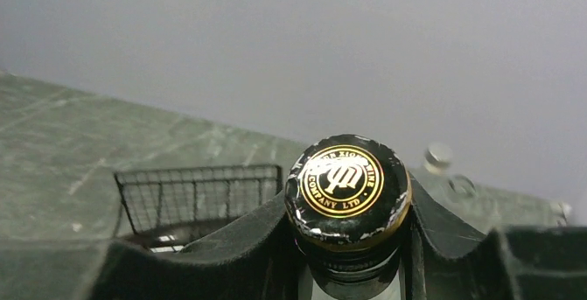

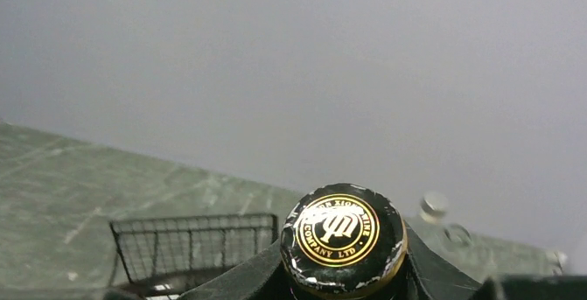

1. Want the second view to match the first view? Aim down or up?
down
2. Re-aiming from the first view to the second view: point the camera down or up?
up
